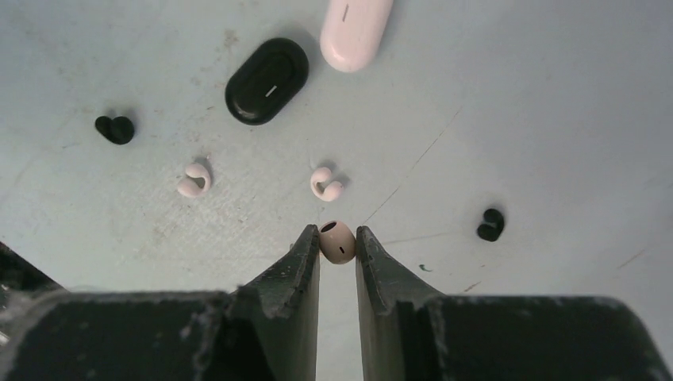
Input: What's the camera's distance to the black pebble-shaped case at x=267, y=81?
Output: Maybe 0.23 meters.
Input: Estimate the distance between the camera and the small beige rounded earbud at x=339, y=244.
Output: The small beige rounded earbud at x=339, y=244 sits about 0.14 meters away.
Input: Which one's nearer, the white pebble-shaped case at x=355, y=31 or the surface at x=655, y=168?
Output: The white pebble-shaped case at x=355, y=31, by the look of it.
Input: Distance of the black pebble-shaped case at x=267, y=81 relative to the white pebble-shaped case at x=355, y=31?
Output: Close to 0.07 meters.
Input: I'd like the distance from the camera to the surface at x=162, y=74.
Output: I'd estimate 0.25 meters.
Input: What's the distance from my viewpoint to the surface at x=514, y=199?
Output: 0.28 meters.
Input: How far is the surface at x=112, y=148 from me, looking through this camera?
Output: The depth is 0.27 meters.
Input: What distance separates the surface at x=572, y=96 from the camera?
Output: Approximately 0.25 meters.
